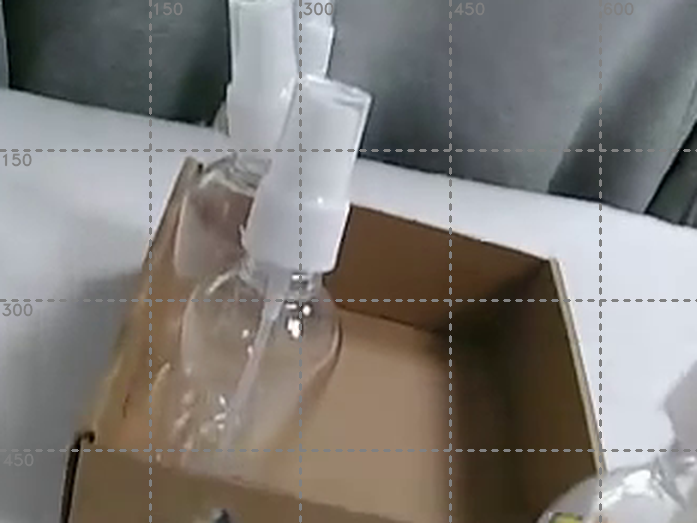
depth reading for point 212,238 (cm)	30
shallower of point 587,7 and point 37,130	point 37,130
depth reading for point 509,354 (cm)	38
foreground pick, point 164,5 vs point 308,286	point 308,286
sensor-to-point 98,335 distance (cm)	34
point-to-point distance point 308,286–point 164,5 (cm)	30
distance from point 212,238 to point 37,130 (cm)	18
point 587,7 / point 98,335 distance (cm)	31
